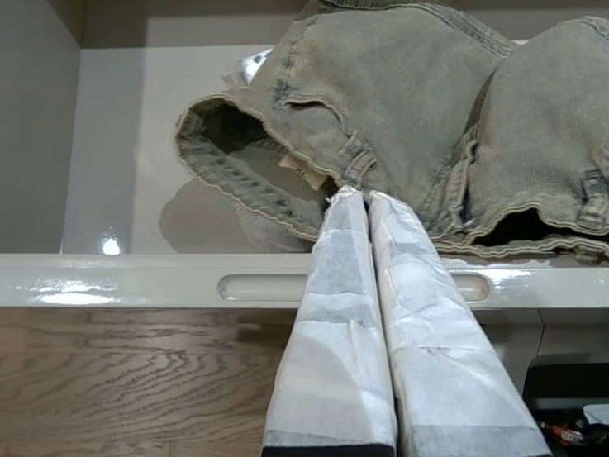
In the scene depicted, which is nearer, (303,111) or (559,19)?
(303,111)

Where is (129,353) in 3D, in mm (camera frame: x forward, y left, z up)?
(838, 272, -195)

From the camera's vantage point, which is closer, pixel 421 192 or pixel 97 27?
pixel 421 192

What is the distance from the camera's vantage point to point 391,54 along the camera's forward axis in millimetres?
420

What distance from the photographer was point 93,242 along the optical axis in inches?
18.49

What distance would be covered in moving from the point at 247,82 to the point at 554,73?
248 mm

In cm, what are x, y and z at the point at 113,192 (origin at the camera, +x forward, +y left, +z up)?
(47.8, 16.8, 3.2)

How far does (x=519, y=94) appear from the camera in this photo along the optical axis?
15.44 inches

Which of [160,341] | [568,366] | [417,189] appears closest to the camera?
[417,189]

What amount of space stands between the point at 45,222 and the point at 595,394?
569mm

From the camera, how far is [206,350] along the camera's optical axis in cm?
83.1

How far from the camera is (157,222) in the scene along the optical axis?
47.3 cm

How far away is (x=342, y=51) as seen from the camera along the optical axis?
0.41 metres

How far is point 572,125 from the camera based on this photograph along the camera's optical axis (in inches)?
13.57

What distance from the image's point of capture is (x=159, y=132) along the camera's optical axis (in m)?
0.49

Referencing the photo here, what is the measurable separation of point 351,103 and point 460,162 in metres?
0.09

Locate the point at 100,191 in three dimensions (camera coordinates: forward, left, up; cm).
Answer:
(47.9, 18.0, 3.3)

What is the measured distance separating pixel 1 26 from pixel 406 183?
1.020 feet

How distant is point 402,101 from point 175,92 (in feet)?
0.69

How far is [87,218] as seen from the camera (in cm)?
47.4

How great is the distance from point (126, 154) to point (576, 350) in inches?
19.83

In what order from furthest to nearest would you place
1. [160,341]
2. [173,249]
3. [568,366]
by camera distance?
[160,341] > [568,366] > [173,249]

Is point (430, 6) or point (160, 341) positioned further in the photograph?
point (160, 341)
